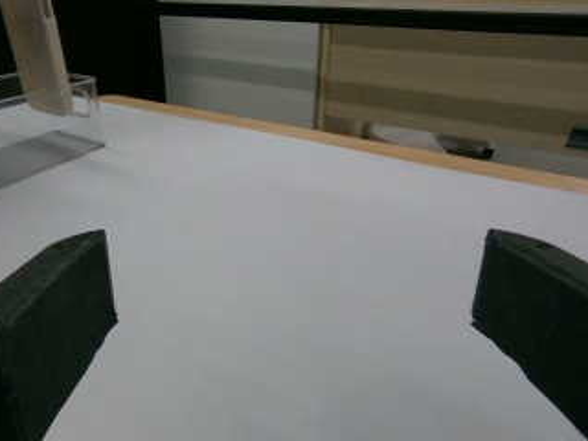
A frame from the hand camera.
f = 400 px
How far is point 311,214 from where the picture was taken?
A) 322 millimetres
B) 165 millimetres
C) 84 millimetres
A
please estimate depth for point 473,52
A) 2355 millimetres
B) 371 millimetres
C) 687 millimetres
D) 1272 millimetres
D
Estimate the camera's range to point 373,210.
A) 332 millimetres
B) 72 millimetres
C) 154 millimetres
A
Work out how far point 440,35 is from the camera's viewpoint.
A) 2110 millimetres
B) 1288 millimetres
B
